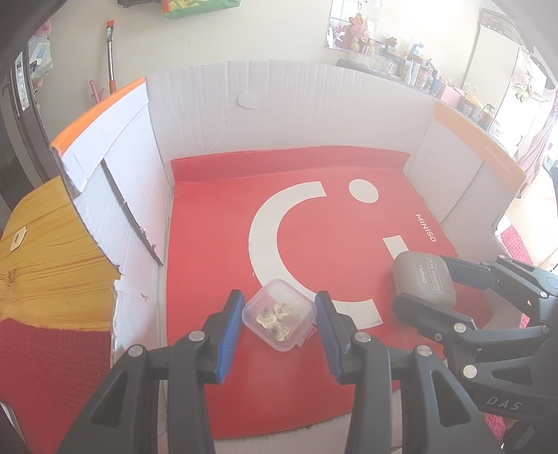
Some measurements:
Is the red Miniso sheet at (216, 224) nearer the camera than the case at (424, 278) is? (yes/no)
No.
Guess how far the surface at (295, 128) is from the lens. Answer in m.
0.169
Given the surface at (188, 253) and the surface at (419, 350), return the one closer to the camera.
surface at (419, 350)
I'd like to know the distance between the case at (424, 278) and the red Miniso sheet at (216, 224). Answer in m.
0.156
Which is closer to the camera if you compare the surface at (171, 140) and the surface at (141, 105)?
surface at (141, 105)
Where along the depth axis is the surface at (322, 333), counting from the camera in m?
0.096
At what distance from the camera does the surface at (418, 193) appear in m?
0.206
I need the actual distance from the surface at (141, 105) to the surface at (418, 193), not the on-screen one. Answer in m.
0.277
